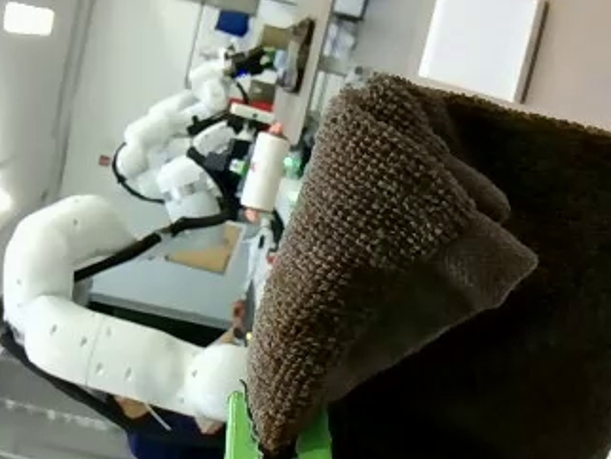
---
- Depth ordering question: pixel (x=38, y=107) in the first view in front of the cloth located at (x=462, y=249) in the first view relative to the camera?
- nope
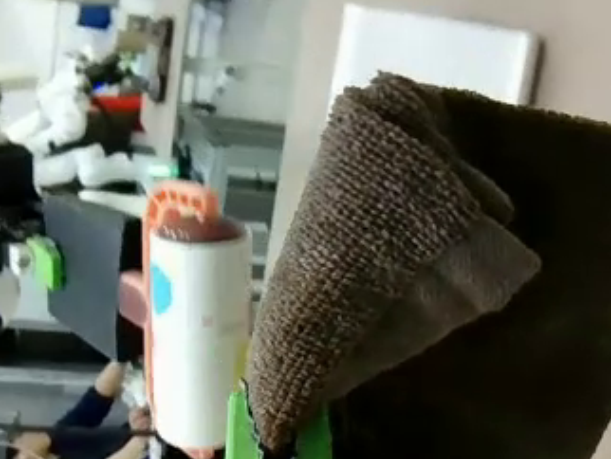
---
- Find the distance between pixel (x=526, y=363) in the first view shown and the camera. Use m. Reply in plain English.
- 0.142 metres from the camera.
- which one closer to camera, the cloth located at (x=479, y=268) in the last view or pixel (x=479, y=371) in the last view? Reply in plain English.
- The cloth located at (x=479, y=268) in the last view is nearer the lens.
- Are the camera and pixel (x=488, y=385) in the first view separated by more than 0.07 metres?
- yep
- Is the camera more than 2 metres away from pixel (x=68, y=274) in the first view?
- nope
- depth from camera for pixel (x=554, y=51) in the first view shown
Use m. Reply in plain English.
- Close to 0.607 metres.
